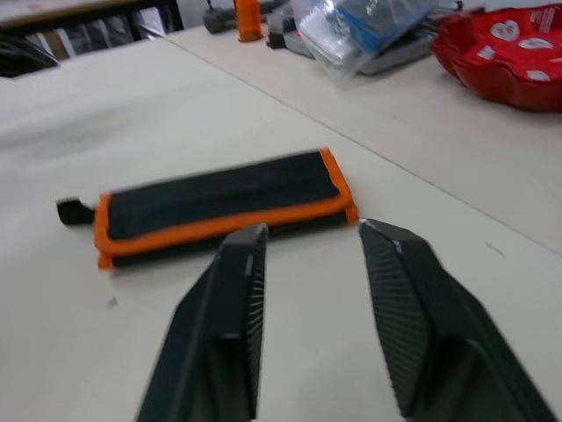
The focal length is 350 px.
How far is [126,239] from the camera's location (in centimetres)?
21.3

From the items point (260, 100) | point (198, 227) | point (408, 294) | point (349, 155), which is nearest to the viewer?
point (408, 294)

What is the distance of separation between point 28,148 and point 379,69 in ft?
1.316

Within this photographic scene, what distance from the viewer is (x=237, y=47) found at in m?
0.577

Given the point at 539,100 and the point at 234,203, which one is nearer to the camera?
the point at 234,203

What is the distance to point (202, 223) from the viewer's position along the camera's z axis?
21.6cm

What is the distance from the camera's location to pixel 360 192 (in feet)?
0.786

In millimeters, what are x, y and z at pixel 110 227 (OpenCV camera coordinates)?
(-112, 12, 224)

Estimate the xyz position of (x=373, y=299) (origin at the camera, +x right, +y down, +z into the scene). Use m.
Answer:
(0.023, 0.023, 0.088)

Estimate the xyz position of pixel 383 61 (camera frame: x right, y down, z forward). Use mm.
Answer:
(120, -173, 409)

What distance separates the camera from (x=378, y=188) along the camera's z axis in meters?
0.240

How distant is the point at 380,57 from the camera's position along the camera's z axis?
0.406m

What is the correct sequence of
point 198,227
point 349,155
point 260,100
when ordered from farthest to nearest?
point 260,100, point 349,155, point 198,227

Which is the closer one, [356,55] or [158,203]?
[158,203]

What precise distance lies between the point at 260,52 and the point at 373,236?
0.519 metres

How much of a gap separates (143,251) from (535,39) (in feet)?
1.418

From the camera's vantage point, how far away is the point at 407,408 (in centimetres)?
6.7

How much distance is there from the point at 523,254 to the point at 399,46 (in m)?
0.321

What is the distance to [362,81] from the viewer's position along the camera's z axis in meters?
0.394

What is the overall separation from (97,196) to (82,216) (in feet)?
0.095

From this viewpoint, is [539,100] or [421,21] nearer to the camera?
[539,100]

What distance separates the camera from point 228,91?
421mm
